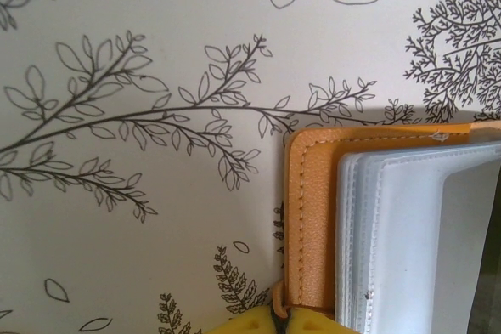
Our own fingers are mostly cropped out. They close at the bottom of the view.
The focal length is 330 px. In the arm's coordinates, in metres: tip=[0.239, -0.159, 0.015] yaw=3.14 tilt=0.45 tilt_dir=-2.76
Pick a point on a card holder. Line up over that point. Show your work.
Card holder: at (306, 220)
Spot straight below the gripper: (274, 315)
Error right in the image ~ 0.007 m
Error up in the image ~ 0.031 m
Image right, in the arm's axes = (cos(yaw), sin(yaw)) = (cos(3.14), sin(3.14)) = (-1.000, 0.002)
Image up, in the arm's axes = (-sin(yaw), cos(yaw)) = (-0.002, -1.000)
Move = error right * image right + error up * image up = 0.007 * (-1.000, 0.002) + 0.031 * (-0.002, -1.000) = (-0.007, -0.031) m
Target = tip + move = (0.239, -0.159) + (-0.007, -0.031) = (0.232, -0.190) m
Length of the move = sqrt((-0.007)**2 + (-0.031)**2) = 0.032 m
Lined up before the move (within 0.02 m)? 0.032 >= 0.02, so no
